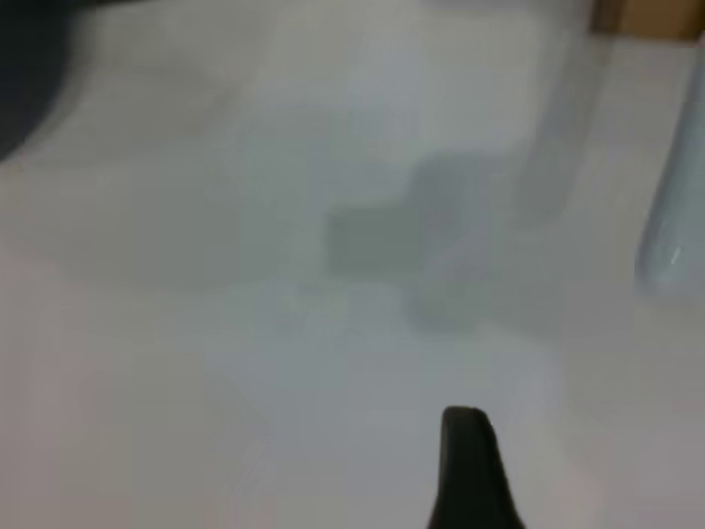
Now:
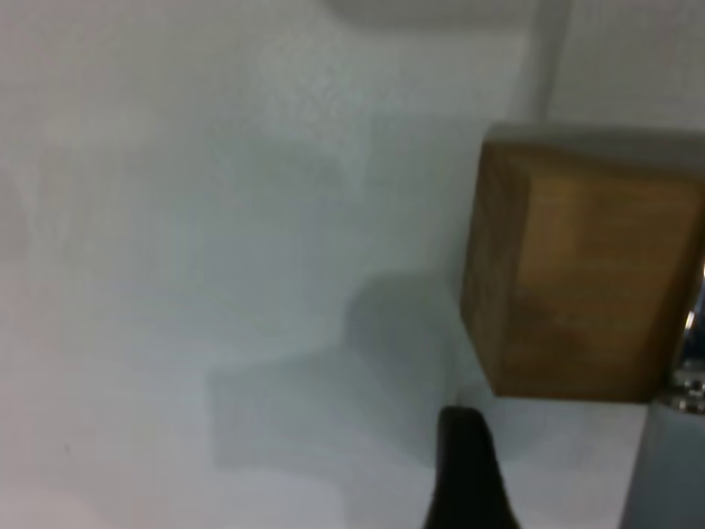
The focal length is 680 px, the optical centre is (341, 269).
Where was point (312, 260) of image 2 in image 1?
[474, 29]
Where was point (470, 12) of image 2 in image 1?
out of view
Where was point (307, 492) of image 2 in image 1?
[457, 198]
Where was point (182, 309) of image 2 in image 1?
[389, 62]
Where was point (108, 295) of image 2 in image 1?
[345, 51]
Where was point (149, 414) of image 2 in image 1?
[361, 136]
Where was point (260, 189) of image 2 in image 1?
out of view
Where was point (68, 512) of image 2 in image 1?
[303, 206]
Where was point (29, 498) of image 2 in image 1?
[280, 194]
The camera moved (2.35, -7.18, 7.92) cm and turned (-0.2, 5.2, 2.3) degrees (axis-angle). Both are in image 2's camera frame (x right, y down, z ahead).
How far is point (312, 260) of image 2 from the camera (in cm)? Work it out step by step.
Same point in image 1: (474, 29)
Lens distortion: small
With the camera's turn undone = (474, 29) rotated by (0.2, -5.2, -2.3) degrees = (401, 26)
Parallax in y = 26 - 260 = -234 px
Pixels from centre = 26 - 269 = -243 px
Depth = (focal length * move down - pixels from centre * move ahead) / parallax = (680 * (-7.18) - (-243) * 7.92) / (-234) = (-4882.4 - (-1924.56)) / (-234) = -2957.84 / (-234) = 12.6 cm
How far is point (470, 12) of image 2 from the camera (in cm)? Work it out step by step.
Same point in image 1: out of view, so can't triangulate
Depth ~ 11.4 cm
